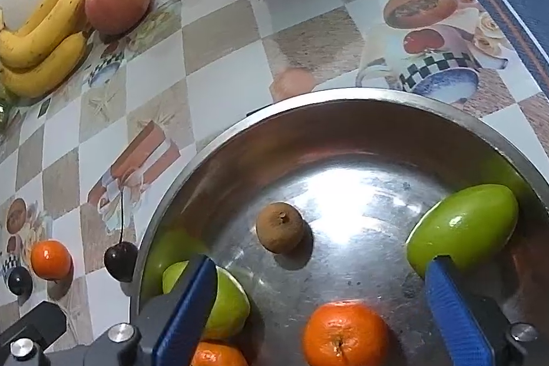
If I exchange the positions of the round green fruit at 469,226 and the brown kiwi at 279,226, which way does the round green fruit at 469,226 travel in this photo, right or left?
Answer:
Left
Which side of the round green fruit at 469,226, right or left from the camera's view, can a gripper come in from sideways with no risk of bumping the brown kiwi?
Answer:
Right
